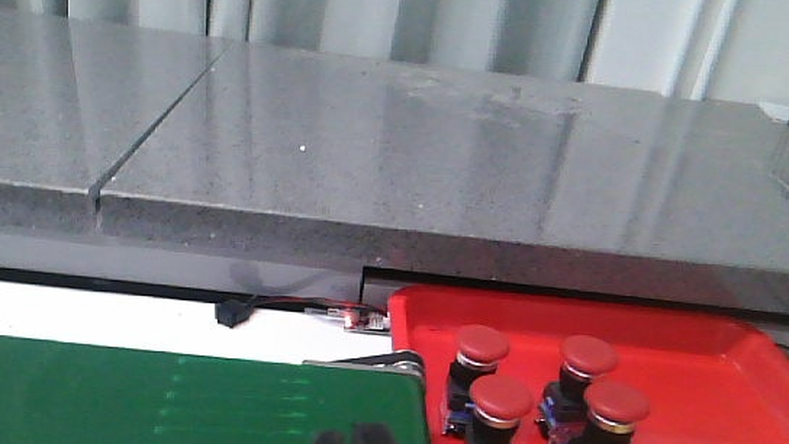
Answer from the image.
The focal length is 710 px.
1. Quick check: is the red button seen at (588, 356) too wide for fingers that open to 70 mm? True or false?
false
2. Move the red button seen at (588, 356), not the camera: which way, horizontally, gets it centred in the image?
left
